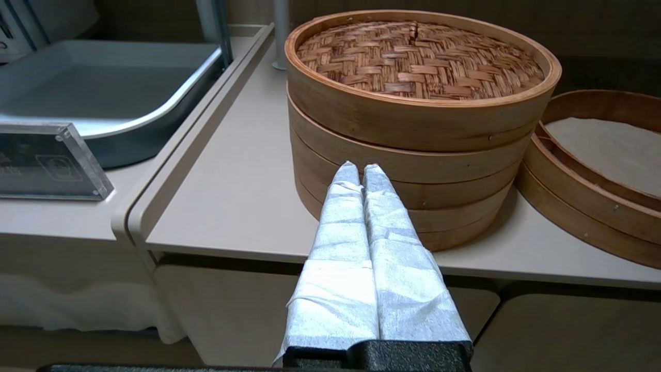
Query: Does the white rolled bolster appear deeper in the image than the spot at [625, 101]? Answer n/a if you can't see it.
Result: n/a
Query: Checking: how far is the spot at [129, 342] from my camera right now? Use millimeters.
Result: About 722 mm.
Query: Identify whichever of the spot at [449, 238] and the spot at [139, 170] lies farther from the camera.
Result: The spot at [139, 170].
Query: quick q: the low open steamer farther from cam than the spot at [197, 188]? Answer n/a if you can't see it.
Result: Nope.
